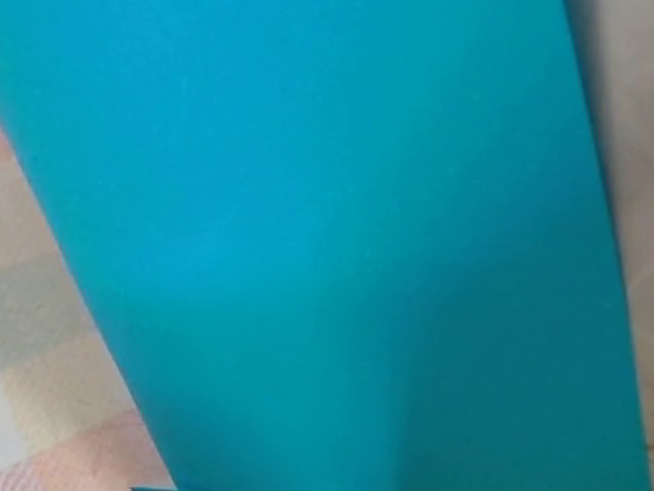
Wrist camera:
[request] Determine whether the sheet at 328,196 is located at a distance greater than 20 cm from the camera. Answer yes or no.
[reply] No
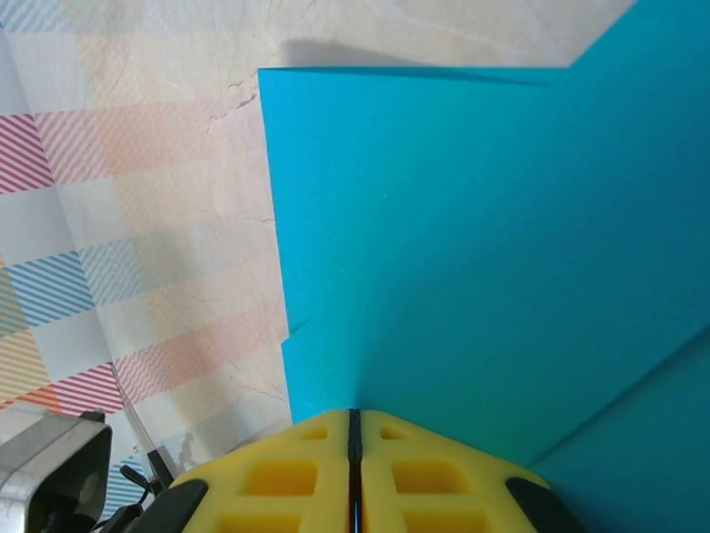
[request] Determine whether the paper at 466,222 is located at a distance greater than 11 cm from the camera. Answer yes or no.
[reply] No
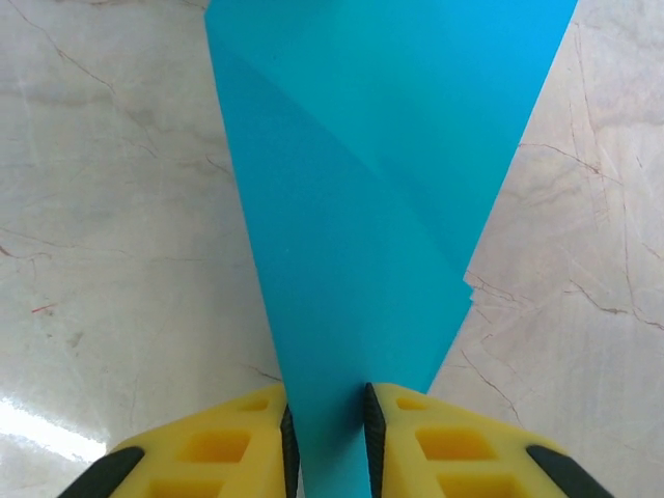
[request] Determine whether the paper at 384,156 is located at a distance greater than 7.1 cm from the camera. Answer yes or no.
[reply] Yes
